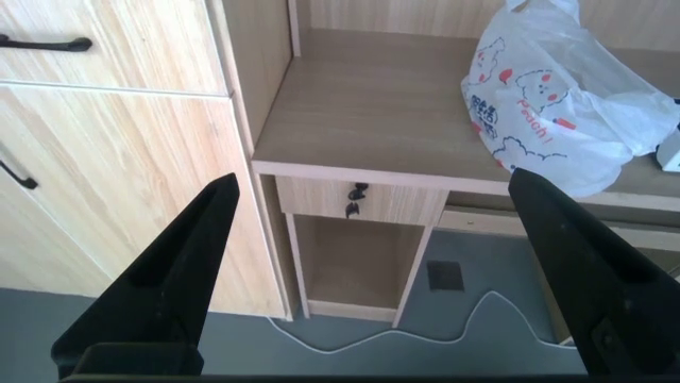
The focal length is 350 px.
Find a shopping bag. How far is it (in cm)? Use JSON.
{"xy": [553, 96], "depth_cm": 44.2}
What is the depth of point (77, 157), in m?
0.57
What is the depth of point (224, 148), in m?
0.52
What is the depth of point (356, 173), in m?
0.52
